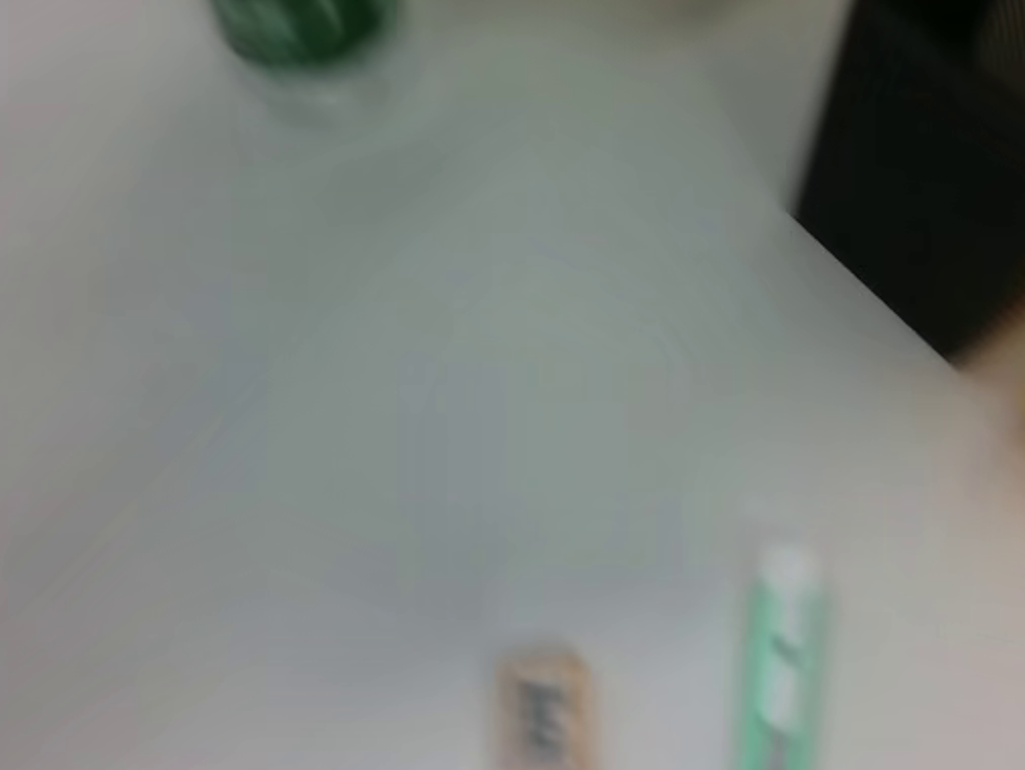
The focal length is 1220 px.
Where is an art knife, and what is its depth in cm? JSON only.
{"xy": [770, 675], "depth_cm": 31.4}
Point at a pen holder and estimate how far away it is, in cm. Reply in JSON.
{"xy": [973, 171], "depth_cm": 29.1}
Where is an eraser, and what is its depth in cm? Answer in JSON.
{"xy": [545, 722], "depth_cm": 31.0}
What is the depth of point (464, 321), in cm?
35.8
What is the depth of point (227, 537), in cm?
33.3
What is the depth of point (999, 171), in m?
0.285
